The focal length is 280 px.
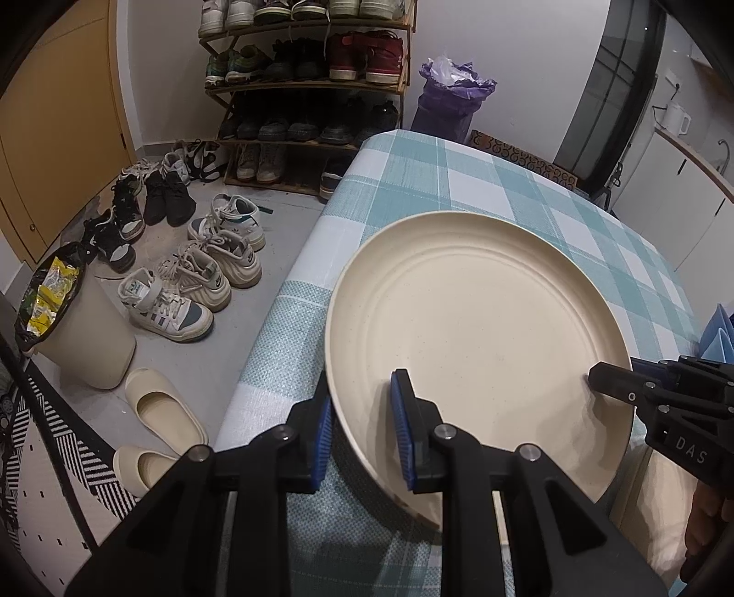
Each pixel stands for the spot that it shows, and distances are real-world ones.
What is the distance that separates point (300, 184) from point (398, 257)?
3.094ft

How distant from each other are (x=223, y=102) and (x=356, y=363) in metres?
1.17

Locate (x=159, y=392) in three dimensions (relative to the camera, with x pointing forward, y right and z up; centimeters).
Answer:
(48.1, -45.4, -19.4)

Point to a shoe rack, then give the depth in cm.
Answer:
(312, 92), 77.1 cm

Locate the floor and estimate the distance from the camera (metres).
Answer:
[240,315], 0.653 metres

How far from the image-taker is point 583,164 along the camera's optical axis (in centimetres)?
127.1

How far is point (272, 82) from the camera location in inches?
24.66

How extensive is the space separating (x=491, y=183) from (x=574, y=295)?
0.20 m

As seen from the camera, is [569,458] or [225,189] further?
[225,189]

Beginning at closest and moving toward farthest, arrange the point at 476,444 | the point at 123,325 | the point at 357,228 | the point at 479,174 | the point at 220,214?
the point at 476,444, the point at 357,228, the point at 479,174, the point at 123,325, the point at 220,214

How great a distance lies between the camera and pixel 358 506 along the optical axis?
10.8 centimetres

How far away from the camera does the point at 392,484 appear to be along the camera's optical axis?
3.60 inches

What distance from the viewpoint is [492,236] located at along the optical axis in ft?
0.61

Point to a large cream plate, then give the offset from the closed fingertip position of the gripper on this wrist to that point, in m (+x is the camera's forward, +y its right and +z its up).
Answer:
(476, 329), offset (0.023, 0.065, 0.020)

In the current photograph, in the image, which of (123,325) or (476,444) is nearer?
(476,444)

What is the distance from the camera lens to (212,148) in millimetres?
913

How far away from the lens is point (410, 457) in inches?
2.82

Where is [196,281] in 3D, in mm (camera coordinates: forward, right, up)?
(580, -399, 55)

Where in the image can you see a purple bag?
[450, 101]

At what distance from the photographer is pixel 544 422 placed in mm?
124

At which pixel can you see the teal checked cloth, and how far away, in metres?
(459, 183), 0.289 metres

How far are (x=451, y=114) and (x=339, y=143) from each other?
354 millimetres

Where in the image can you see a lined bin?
[68,322]
